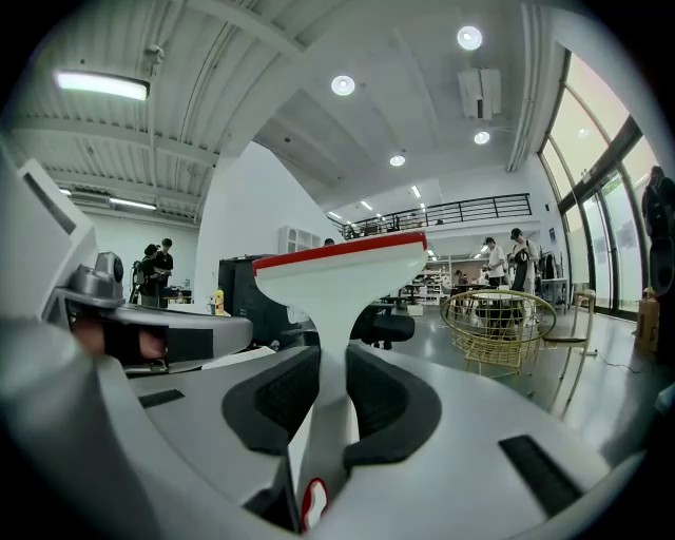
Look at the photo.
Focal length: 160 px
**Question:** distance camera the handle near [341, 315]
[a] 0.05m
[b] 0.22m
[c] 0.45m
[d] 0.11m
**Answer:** [d] 0.11m

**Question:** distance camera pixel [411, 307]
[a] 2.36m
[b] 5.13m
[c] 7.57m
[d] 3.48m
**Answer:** [d] 3.48m

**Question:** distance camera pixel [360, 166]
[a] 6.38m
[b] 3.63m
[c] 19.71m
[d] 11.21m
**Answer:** [a] 6.38m

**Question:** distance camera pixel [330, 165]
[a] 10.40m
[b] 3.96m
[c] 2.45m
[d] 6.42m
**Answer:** [d] 6.42m

